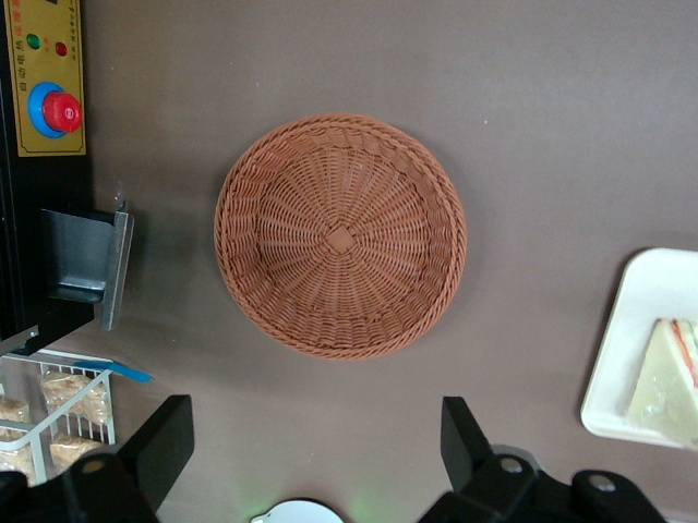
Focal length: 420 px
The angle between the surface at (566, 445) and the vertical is 90 degrees.
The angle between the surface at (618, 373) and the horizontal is 1 degree.
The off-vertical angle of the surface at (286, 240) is 88 degrees.
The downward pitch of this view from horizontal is 71 degrees.
